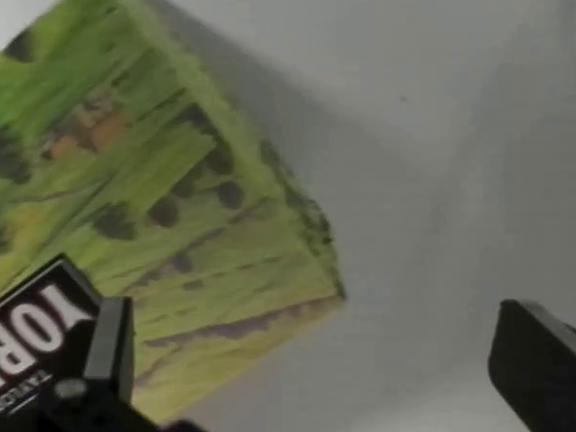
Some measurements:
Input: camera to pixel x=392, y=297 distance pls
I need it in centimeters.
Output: 38 cm
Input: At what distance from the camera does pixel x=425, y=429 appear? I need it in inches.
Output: 16 in
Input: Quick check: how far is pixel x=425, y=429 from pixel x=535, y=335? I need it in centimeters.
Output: 28 cm
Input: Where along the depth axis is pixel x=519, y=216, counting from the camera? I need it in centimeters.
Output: 37 cm
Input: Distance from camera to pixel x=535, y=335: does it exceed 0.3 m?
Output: No
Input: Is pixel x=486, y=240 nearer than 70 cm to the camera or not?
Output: Yes
